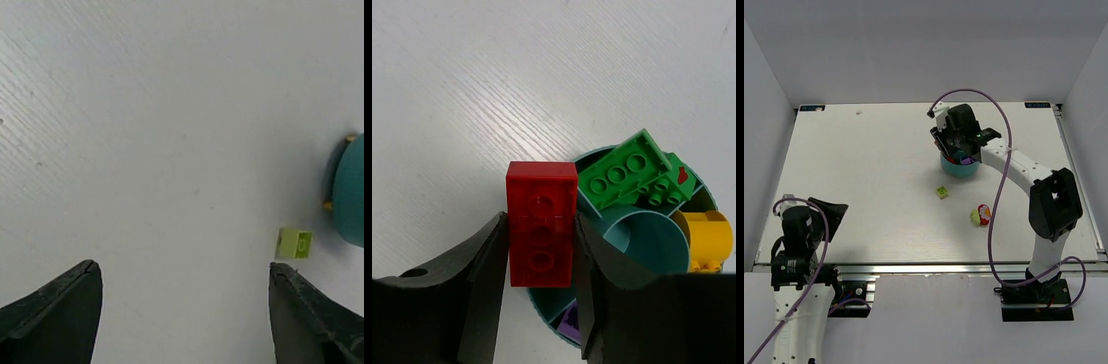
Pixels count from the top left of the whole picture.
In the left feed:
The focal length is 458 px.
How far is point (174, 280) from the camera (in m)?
0.386
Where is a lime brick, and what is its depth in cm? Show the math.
Location: (293, 243)
Edges: (275, 243), (309, 247)
Apparent size = √((309 − 275)² + (247 − 243)²) = 34 px
Real size ≈ 3.7 cm
Depth = focal length × real size ÷ apparent size = 458 × 3.7 ÷ 34 = 49.8 cm
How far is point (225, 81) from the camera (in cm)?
38.4
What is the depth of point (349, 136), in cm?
56.8
